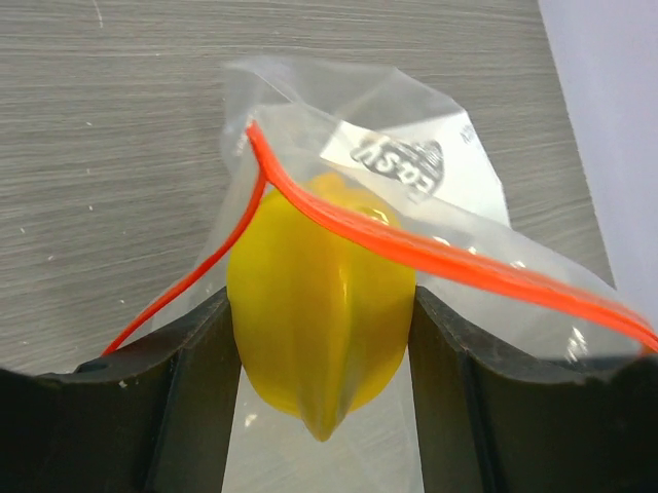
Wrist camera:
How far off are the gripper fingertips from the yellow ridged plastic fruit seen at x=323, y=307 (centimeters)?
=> 4.0 cm.
